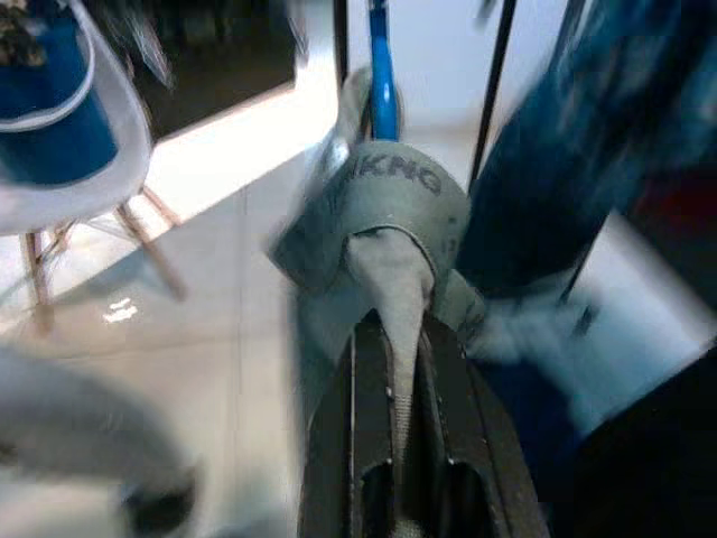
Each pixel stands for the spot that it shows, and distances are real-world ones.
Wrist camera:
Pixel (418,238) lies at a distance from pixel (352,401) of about 4.9 cm.
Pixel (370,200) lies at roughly 11.7 cm from the camera.
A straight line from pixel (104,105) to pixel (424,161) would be 105.0 cm long.
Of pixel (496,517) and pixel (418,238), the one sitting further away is pixel (418,238).
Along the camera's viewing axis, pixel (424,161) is 12.7 cm out.
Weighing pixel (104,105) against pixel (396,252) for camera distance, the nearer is pixel (396,252).
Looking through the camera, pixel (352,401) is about 7.2 cm away.
